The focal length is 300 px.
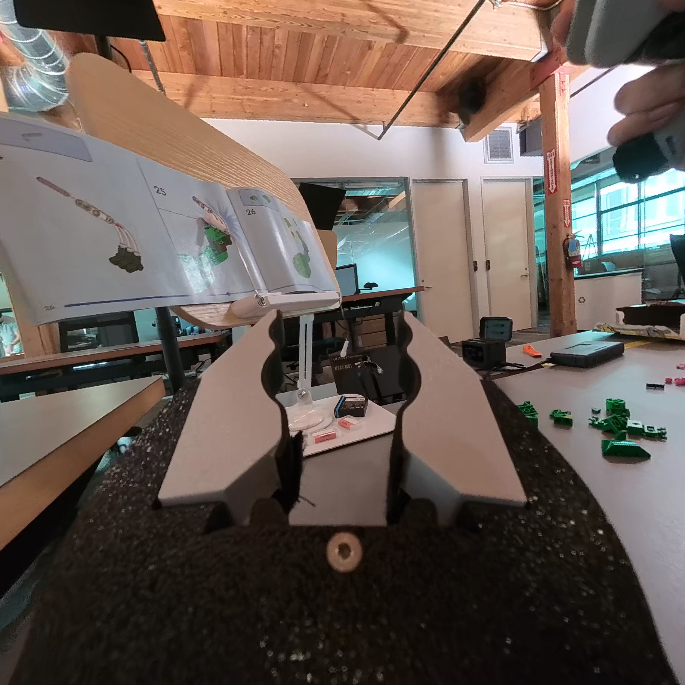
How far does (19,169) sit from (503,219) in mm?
5606

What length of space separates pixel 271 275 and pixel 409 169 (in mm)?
4570

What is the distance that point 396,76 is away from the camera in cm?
365.7

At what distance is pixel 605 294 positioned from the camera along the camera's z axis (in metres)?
3.84

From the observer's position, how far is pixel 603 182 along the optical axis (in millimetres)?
4754

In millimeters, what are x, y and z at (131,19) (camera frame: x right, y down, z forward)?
(-301, -463, 431)

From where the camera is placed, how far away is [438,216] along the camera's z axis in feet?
14.40

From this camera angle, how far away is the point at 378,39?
8.635ft

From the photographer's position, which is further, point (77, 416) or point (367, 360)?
point (367, 360)

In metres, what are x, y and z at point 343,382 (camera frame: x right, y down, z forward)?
(0.004, 0.071, 0.538)

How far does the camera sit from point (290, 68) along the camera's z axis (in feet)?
10.83

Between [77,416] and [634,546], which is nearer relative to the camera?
[634,546]

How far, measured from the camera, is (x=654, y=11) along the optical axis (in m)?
0.14

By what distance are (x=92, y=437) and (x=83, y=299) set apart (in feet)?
0.53

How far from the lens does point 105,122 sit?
0.731ft

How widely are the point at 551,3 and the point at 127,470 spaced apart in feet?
16.04

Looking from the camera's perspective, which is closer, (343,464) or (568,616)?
(568,616)
